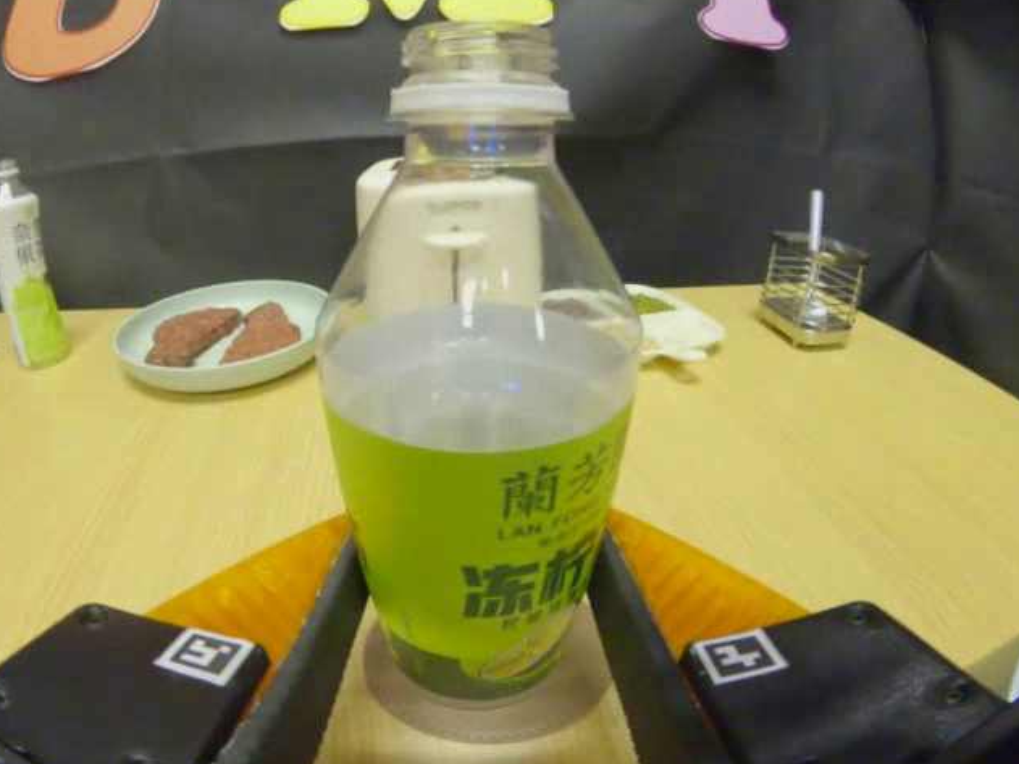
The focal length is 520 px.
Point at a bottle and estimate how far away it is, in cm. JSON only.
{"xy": [480, 328], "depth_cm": 7.8}
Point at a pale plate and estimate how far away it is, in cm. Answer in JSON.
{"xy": [244, 296], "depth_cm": 46.8}
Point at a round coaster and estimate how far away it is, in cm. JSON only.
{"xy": [559, 692], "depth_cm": 12.6}
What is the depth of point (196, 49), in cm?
45.3
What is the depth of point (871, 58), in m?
0.586
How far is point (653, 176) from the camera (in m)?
0.610
